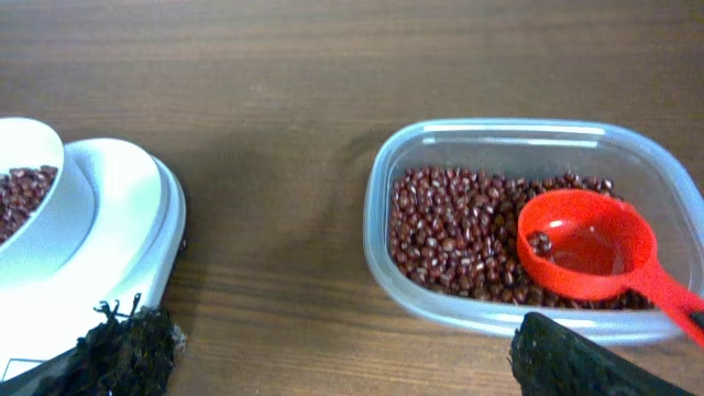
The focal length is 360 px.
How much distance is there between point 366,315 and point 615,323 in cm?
13.1

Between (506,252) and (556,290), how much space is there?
0.032 metres

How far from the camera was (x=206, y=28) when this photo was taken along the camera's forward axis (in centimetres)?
45.6

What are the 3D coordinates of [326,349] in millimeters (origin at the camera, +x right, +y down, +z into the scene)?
(-14, 94, 220)

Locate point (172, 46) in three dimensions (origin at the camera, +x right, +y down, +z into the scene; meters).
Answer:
(-0.218, -0.185, 0.436)

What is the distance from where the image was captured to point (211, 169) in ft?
1.028

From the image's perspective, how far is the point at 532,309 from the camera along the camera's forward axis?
15.3cm

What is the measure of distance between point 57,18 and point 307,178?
499 millimetres

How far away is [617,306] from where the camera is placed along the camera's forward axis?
17.2 centimetres

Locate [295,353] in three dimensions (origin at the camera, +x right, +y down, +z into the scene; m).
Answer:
(-0.033, 0.097, 0.220)

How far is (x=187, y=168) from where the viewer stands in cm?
31.7

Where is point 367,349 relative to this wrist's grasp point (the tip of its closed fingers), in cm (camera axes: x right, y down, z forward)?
(1.2, 5.9, 12.4)

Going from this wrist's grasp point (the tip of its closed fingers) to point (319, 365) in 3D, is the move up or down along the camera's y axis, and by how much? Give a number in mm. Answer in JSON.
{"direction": "down", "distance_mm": 67}

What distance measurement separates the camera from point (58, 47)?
45.8 cm

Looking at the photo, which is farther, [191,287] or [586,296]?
[191,287]

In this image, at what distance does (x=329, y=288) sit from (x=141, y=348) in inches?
6.62

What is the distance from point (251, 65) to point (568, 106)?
1.064 ft

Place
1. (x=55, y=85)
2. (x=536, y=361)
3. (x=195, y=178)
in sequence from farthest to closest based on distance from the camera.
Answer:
(x=55, y=85) > (x=195, y=178) > (x=536, y=361)

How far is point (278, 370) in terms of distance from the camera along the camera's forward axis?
21.6cm

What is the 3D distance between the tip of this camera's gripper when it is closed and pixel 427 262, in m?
0.104

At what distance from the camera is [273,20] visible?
17.83 inches

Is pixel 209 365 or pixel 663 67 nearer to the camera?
pixel 209 365

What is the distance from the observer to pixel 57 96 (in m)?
0.397

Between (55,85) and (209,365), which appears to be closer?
(209,365)

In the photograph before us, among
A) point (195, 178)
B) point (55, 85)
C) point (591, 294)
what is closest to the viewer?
point (591, 294)

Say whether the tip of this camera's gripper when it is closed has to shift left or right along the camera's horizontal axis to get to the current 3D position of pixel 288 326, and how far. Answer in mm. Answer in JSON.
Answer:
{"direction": "left", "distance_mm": 39}

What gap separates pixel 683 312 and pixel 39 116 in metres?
0.541
